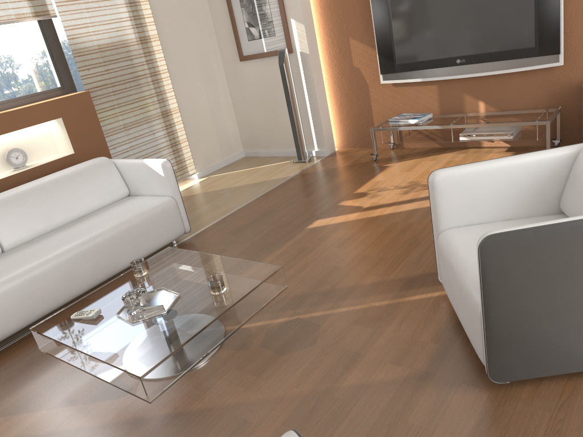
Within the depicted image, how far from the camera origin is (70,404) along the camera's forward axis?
233 centimetres

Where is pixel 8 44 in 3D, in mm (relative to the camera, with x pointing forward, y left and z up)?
(4231, 2374, 1458)

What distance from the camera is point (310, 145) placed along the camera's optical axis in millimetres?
5547

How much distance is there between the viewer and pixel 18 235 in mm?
3463

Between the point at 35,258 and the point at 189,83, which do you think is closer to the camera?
the point at 35,258

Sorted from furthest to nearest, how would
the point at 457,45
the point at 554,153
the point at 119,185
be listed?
the point at 457,45, the point at 119,185, the point at 554,153

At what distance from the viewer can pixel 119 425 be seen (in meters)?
2.13

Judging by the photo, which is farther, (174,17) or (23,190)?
(174,17)

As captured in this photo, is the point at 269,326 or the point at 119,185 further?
the point at 119,185

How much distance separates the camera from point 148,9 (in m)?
4.97

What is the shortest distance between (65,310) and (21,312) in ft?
1.96

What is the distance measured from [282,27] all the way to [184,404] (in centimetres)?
405

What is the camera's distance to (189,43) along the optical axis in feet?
17.8

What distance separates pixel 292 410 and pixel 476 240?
106 cm

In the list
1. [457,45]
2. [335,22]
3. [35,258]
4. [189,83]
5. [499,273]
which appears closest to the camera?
[499,273]

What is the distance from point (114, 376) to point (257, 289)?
728mm

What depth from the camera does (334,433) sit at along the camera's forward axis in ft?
6.10

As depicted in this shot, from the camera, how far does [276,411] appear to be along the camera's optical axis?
2.03 m

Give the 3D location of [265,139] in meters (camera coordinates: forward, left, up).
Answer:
(5.90, 0.30, 0.93)

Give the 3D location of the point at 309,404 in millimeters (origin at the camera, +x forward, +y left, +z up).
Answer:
(2021, -72, -746)

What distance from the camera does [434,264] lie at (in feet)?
9.37

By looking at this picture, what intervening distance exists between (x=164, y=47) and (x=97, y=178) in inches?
75.0

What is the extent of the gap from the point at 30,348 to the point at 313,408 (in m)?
1.81
